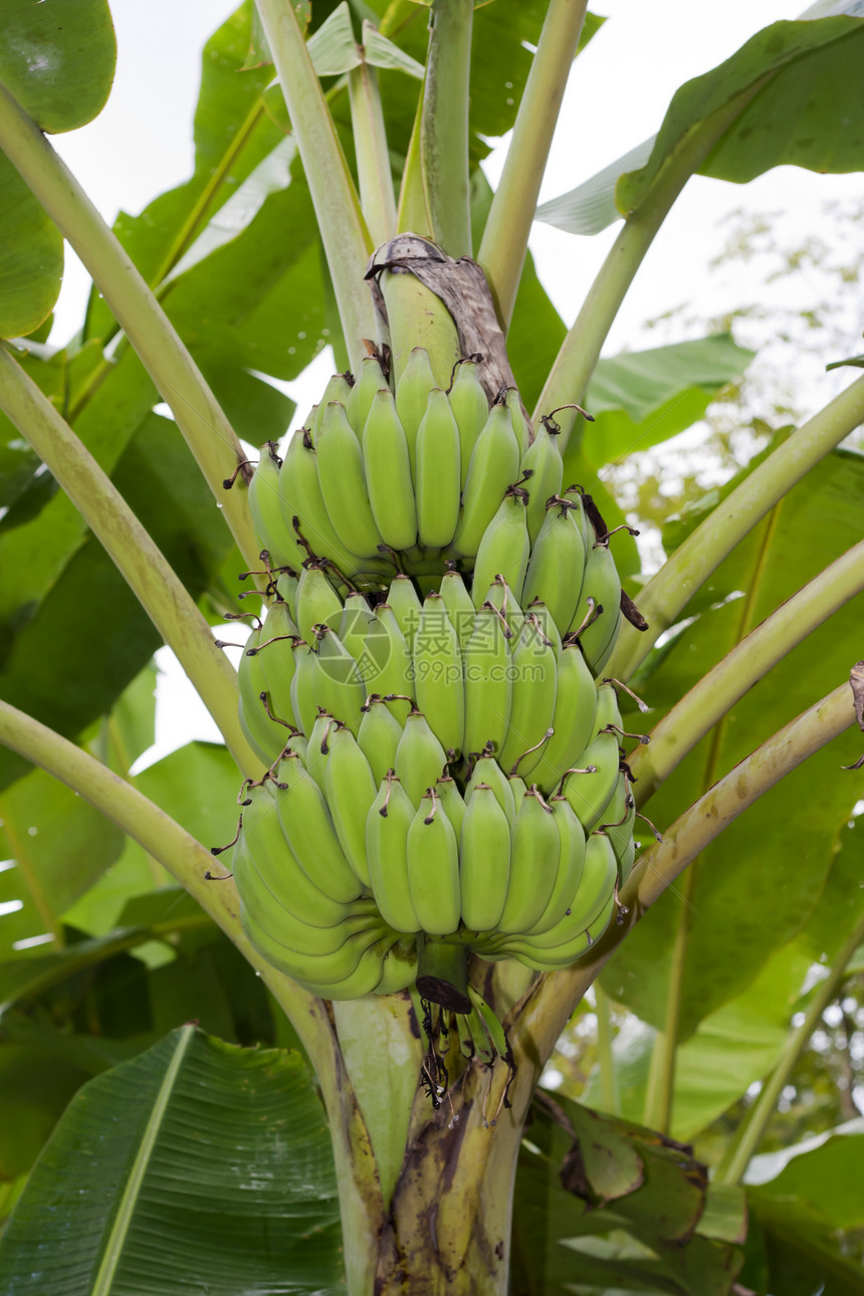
width of the bunch of green bananas @ (430, 695) = 317 millimetres.
the bunch of green bananas @ (430, 695) major axis length = 592 millimetres.
estimated 3D distance, the green banana @ (392, 854) to the bunch of green bananas @ (430, 695) = 139 millimetres.
the bunch of green bananas @ (430, 695) range from camera = 1018 millimetres.
